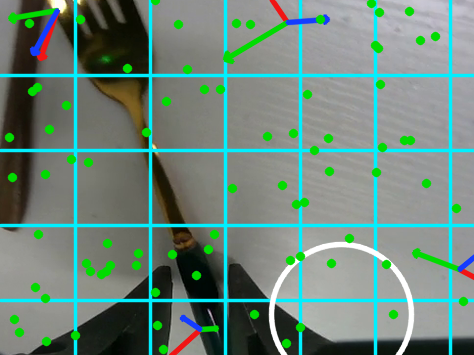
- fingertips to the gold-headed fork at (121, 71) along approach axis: 0.03 m
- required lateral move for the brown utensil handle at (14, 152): left
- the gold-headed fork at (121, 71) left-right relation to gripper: left
